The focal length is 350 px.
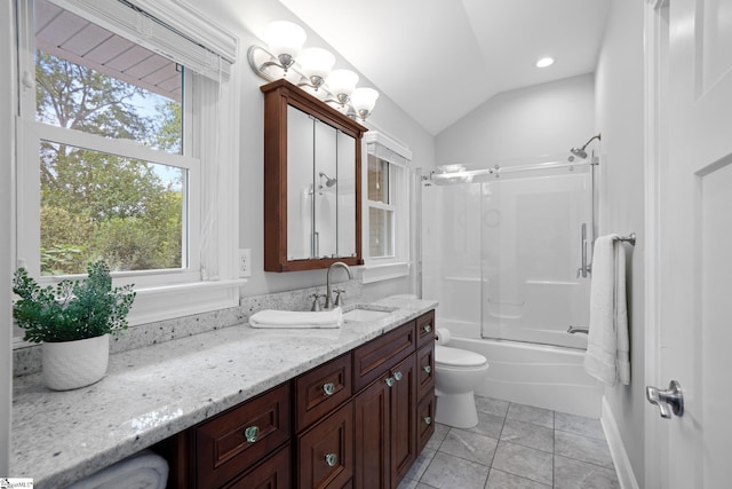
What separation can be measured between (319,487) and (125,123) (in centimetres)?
140

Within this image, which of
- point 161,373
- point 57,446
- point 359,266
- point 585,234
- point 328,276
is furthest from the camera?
point 585,234

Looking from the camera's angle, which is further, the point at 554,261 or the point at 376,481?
the point at 554,261

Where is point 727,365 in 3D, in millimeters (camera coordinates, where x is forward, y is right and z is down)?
(591, 613, 205)

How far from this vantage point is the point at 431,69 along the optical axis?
8.82ft

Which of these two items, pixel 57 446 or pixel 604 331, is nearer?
pixel 57 446

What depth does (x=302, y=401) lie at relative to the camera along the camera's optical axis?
1.06 m

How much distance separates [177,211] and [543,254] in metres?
2.88

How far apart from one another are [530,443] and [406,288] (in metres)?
1.44

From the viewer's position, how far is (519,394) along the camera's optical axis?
279 centimetres

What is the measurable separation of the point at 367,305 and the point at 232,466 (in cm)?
136

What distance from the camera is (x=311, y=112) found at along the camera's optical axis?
1.85m

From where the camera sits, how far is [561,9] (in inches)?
90.5

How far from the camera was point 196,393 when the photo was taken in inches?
32.0

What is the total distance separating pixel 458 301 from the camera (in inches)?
132

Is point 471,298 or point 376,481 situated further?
point 471,298

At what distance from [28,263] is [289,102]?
3.89 ft

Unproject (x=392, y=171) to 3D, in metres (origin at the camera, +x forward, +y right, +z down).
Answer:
(3.00, 0.23, -0.63)

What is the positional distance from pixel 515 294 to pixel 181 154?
2.88 m

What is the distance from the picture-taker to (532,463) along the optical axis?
1990mm

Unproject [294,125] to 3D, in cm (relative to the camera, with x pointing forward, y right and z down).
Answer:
(175, -36, -60)

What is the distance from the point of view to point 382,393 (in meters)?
1.54

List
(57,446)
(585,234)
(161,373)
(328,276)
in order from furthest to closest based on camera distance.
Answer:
(585,234)
(328,276)
(161,373)
(57,446)
